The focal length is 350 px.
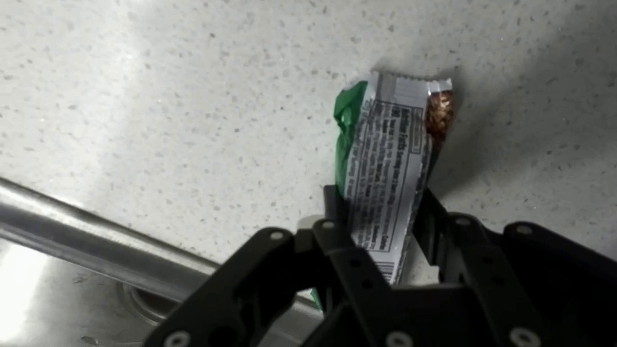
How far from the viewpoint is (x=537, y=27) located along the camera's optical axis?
0.14 metres

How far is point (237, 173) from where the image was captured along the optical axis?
0.584 feet

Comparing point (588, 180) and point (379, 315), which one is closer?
point (379, 315)

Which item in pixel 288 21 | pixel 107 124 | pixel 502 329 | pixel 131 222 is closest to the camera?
pixel 502 329

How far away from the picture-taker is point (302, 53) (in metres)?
0.15

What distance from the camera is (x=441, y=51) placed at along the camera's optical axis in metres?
0.14

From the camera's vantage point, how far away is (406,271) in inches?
8.12

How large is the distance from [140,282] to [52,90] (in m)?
0.12

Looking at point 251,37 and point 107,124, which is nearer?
point 251,37

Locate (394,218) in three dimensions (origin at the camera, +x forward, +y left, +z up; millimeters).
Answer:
(151, -35, -21)

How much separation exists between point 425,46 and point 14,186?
21.8cm

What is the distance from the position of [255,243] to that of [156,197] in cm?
9.7

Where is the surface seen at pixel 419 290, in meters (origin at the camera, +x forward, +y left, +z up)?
(0.093, -0.029, -0.032)

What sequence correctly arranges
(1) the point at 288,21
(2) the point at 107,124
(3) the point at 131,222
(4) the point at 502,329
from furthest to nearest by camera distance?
(3) the point at 131,222, (2) the point at 107,124, (1) the point at 288,21, (4) the point at 502,329

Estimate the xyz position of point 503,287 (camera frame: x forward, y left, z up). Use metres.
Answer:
(0.084, -0.046, -0.028)

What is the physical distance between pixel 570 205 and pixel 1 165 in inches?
11.52

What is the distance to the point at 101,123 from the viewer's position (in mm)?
167

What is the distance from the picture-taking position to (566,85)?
150 millimetres

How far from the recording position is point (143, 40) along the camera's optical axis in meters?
0.15

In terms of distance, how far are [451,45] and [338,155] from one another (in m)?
0.07

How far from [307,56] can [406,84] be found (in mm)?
43

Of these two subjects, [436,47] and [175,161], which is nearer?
[436,47]

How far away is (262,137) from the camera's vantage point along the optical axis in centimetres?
16.7
